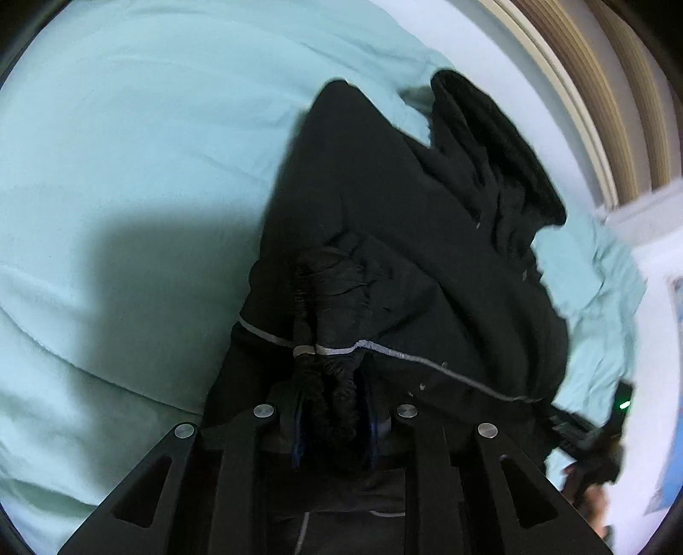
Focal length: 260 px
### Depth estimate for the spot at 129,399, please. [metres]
0.081 metres

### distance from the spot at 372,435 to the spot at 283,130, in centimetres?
17.2 centimetres

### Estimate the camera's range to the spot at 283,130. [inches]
5.8 inches

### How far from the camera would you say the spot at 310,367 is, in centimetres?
9.1 centimetres

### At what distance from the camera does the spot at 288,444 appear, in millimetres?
60 millimetres

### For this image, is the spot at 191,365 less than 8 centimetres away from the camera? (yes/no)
no

